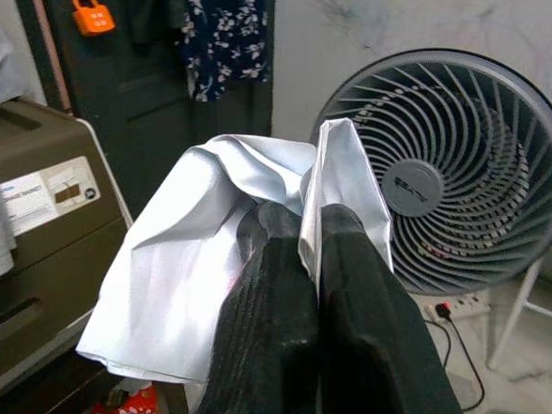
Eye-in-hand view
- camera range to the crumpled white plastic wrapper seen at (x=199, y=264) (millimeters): 116
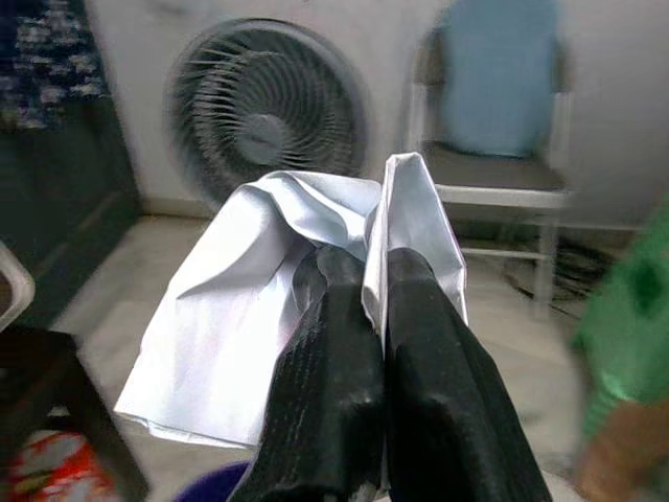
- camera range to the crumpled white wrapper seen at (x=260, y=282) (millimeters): 116
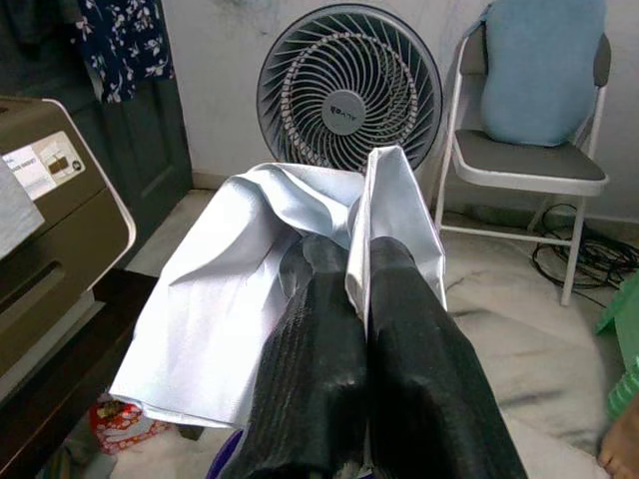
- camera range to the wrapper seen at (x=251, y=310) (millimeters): 112
